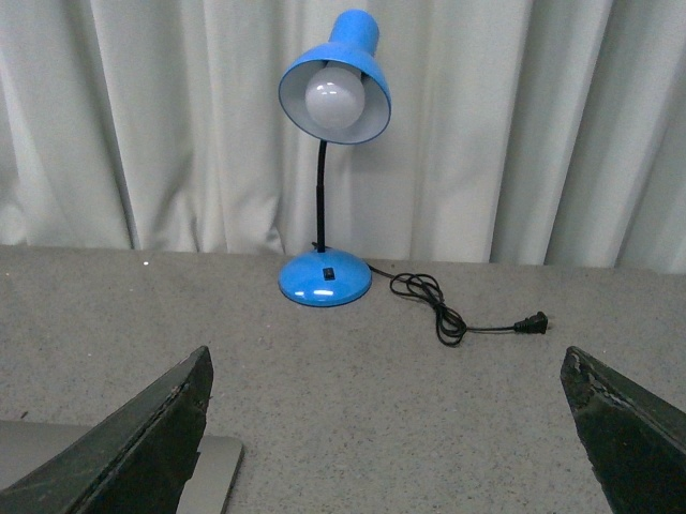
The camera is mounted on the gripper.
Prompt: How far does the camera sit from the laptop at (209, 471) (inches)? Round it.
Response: 15

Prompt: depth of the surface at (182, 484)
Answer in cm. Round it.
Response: 9

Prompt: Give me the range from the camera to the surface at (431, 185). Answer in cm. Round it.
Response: 65

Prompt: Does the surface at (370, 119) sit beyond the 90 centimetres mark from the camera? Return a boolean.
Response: false

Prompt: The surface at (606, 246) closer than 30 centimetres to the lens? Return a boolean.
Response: false

